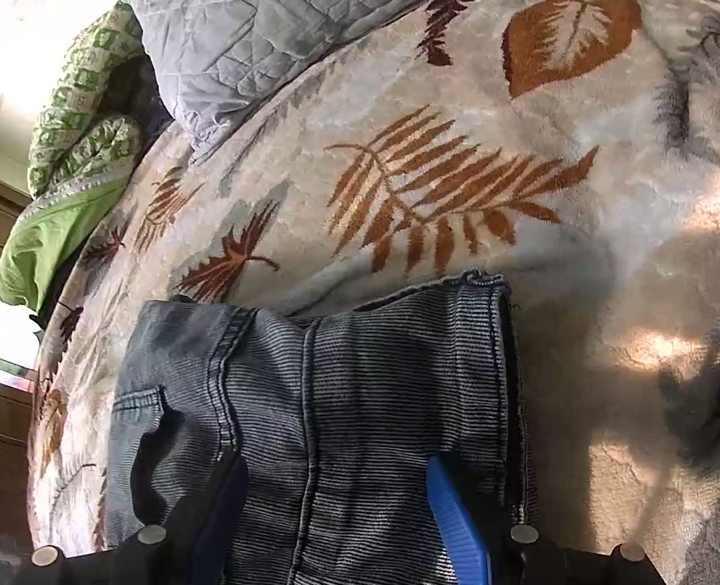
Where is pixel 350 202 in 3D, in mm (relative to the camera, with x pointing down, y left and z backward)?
(-57, 5, -237)

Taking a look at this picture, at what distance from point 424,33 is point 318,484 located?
1.138 feet

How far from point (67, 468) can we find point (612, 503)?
528 mm

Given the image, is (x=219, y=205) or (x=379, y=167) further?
(x=219, y=205)

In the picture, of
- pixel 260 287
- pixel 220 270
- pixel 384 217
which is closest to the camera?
pixel 384 217

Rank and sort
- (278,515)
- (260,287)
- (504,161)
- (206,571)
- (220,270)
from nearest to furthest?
(206,571)
(278,515)
(504,161)
(260,287)
(220,270)

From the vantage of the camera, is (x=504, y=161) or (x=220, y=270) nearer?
(x=504, y=161)

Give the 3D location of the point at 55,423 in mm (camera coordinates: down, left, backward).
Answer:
(168, 432, -400)

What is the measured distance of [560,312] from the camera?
13.2cm

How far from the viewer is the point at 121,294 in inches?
15.88

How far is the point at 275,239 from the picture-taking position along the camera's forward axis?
0.264 m

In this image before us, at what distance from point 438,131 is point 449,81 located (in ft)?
0.179

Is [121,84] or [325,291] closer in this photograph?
[325,291]

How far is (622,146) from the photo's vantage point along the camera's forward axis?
139 mm

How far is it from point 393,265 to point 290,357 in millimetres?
76

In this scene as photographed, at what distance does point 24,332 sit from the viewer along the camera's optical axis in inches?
32.26

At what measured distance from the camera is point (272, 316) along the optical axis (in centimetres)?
15.6

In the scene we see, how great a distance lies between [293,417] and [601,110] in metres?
0.214

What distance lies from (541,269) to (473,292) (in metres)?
0.043

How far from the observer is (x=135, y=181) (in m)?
0.547

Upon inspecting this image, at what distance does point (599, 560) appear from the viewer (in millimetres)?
60

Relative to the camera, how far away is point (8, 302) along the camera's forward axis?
20.71 inches

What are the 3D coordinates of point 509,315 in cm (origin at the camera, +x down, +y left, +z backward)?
(0.6, -4.7, -11.6)
